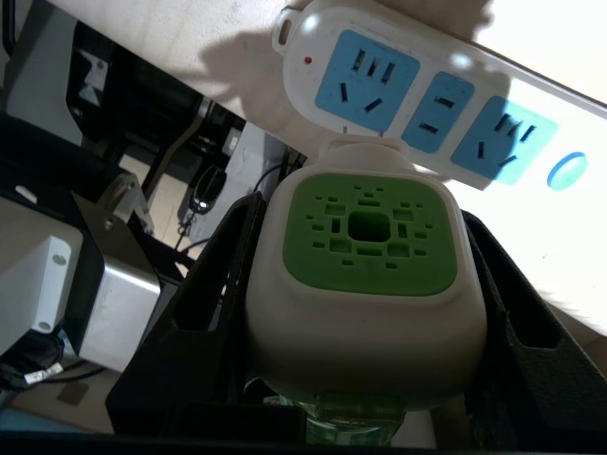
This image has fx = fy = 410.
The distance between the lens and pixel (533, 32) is 179 millimetres.
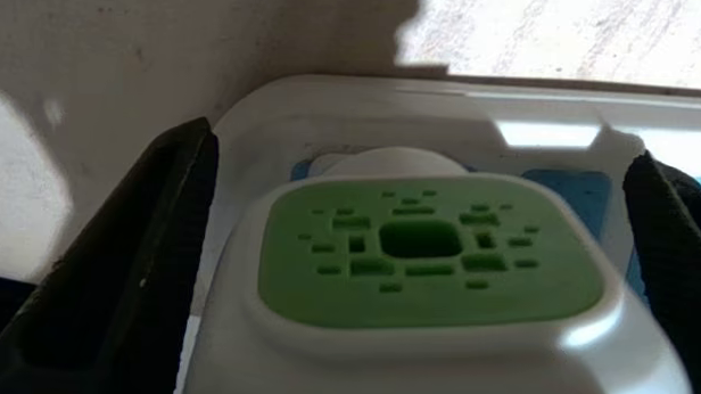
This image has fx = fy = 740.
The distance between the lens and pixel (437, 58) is 160 millimetres.
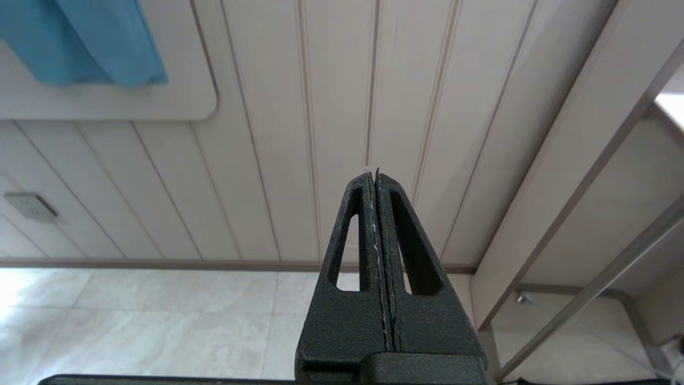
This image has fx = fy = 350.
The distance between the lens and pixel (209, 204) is 808 millimetres.
